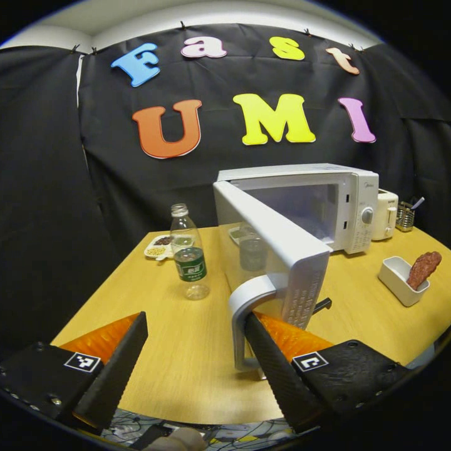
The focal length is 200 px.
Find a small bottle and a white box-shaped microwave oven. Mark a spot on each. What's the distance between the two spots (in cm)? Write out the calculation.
Small bottle: at (186, 242), depth ≈ 34.6 cm
White box-shaped microwave oven: at (320, 193), depth ≈ 46.5 cm
Offset across the image ≈ 37.4 cm
Depth offset = 46.5 - 34.6 = 11.9 cm
Distance = sqrt(offset across the image^2 + depth offset^2) = sqrt(37.4^2 + 11.9^2) = 39.2 cm
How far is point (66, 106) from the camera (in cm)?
56.0
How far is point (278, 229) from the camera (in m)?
0.14
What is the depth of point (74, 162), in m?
0.67
